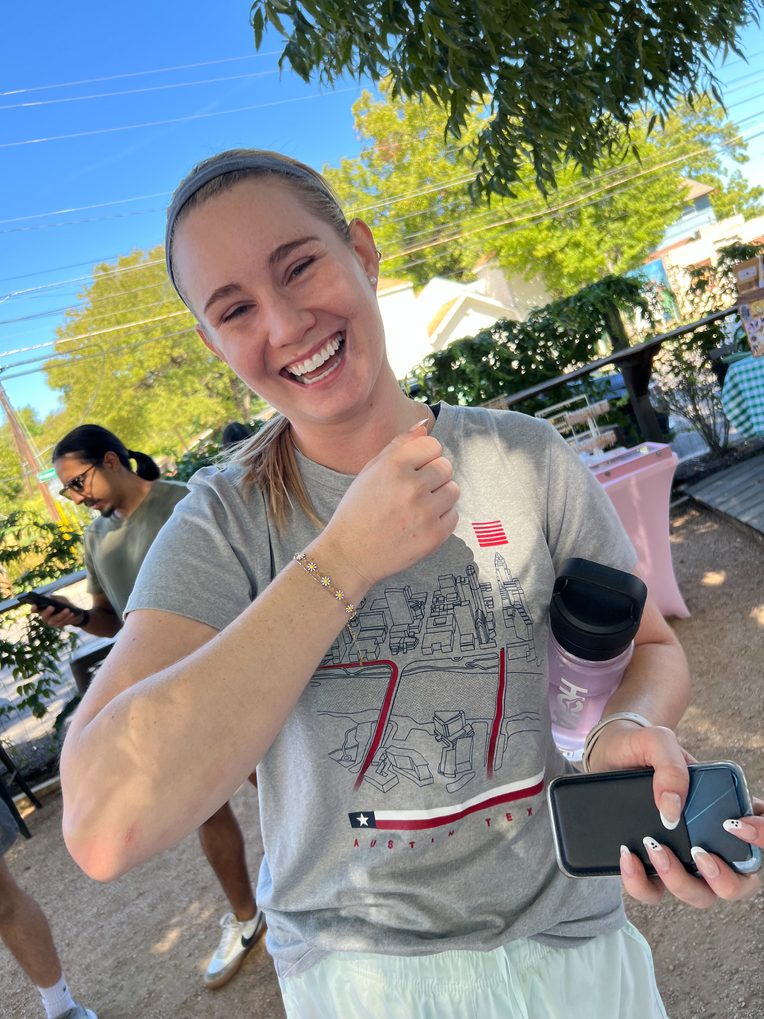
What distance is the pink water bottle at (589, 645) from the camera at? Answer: 90.6 centimetres
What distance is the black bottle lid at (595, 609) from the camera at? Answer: 90.3 centimetres
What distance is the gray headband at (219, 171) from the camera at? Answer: 90.8 centimetres
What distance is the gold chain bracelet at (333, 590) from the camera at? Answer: 78.7 centimetres
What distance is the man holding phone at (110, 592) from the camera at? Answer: 252.7 centimetres
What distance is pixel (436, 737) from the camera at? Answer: 93.1 centimetres
